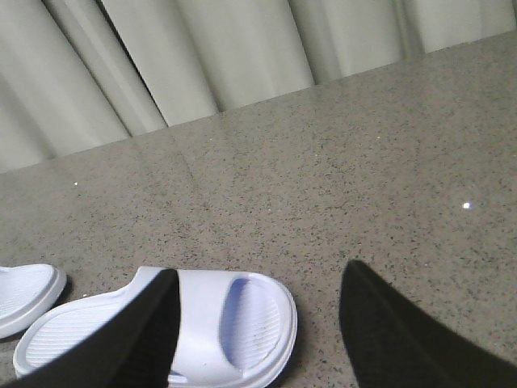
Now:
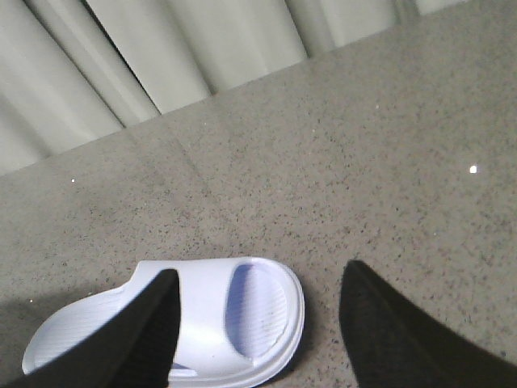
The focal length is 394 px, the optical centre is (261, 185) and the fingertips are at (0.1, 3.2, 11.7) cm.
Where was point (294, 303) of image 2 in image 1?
[287, 320]
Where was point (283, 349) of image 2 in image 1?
[273, 363]
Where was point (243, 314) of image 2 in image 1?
[236, 327]
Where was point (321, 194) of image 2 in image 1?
[320, 217]
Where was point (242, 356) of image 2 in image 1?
[233, 366]
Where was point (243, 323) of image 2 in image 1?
[236, 336]
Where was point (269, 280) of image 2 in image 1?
[264, 295]
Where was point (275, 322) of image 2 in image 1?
[268, 337]
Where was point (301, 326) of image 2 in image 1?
[293, 342]
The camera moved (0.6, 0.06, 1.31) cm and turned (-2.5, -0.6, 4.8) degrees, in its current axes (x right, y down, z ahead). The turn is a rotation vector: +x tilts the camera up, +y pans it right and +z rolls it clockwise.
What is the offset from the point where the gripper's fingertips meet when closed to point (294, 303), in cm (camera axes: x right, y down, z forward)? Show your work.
Match in image 1: (287, 320)
Lens distortion: small
With the camera's turn undone = (287, 320) rotated by (2.5, 0.6, -4.8) degrees = (301, 298)
Parallax in x = 301 - 294 = 7 px, too small to triangulate
Estimated depth ≈ 25.6 cm
Right of the camera = (x - centre x) × depth / focal length = (294 - 261) × 25.6 / 394 = 2.1 cm
Down from the camera = (y - centre y) × depth / focal length = (303 - 185) × 25.6 / 394 = 7.7 cm
Offset = (right, down, depth) - fingertips = (2.1, 7.7, 25.6) - (0.1, 3.2, 11.7) = (2.0, 4.5, 13.9) cm
If I closed now, would that point be between the fingertips? no
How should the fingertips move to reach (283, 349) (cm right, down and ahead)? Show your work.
Match in image 1: (273, 363)
Lens distortion: small
With the camera's turn undone = (273, 363) rotated by (2.5, 0.6, -4.8) degrees = (291, 341)
Parallax in x = 291 - 283 = 8 px, too small to triangulate
Estimated depth ≈ 24.1 cm
Right of the camera = (x - centre x) × depth / focal length = (283 - 261) × 24.1 / 394 = 1.3 cm
Down from the camera = (y - centre y) × depth / focal length = (349 - 185) × 24.1 / 394 = 10.0 cm
Offset = (right, down, depth) - fingertips = (1.3, 10.0, 24.1) - (0.1, 3.2, 11.7) = (1.2, 6.8, 12.4) cm
If I closed now, would that point be between the fingertips? no
